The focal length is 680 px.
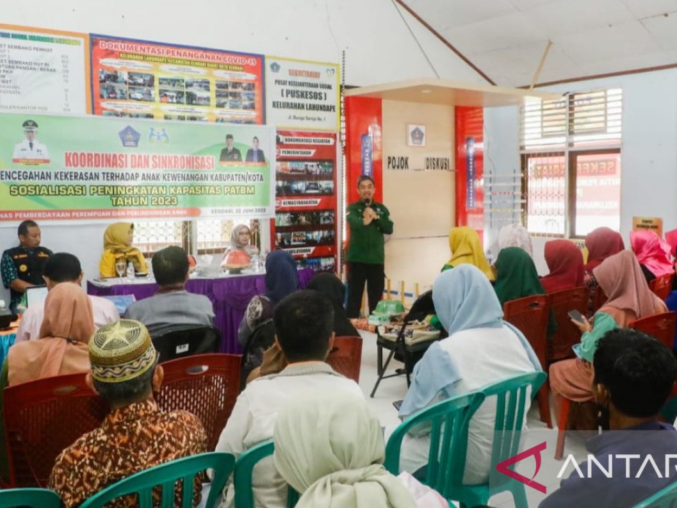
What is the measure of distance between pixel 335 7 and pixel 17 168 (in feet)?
12.2

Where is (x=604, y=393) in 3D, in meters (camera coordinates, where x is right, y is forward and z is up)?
(0.69, 1.76, -0.36)

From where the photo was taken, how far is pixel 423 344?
13.7 ft

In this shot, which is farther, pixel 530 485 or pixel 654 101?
pixel 654 101

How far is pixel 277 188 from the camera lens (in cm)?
715

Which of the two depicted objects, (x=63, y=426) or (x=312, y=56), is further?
(x=312, y=56)

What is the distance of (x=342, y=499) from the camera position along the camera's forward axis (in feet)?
4.22

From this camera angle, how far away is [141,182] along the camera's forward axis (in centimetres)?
626

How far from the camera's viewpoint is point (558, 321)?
13.5 ft

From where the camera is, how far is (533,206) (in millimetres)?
8755

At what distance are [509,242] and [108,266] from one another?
3350mm

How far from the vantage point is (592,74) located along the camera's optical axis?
780 cm

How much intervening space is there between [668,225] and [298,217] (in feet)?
13.0

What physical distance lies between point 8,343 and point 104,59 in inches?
125

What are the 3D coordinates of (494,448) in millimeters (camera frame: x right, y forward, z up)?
(525, 2290, -654)

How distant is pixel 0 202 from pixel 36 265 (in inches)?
22.9

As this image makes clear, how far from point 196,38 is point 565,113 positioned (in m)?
4.46

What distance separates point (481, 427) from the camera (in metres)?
2.29

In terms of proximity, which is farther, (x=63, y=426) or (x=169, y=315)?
(x=169, y=315)

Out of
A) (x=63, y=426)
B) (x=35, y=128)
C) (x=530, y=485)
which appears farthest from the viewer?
(x=35, y=128)

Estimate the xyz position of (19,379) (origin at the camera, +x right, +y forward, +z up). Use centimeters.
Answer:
(-128, 275, -50)

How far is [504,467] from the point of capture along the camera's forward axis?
2.33 metres

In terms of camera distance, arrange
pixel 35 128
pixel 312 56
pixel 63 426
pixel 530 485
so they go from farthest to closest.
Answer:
pixel 312 56 > pixel 35 128 > pixel 530 485 > pixel 63 426
